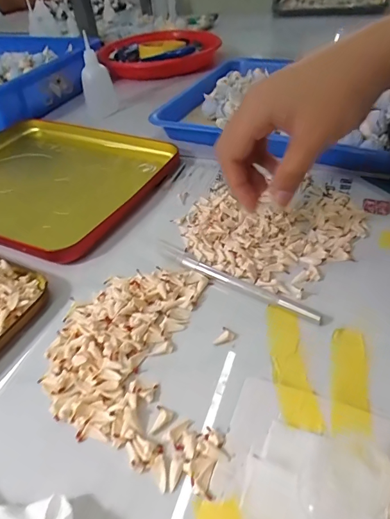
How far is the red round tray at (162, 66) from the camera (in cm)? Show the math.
Endpoints: (97, 58), (221, 44)
Actual size ≈ 23.1 cm
Size in the image = √((221 - 97)² + (58 - 44)²) = 125 px
Focal length ≈ 370 px
Depth = focal length × actual size / size in the image = 370 × 23.1 / 125 = 68.4 cm
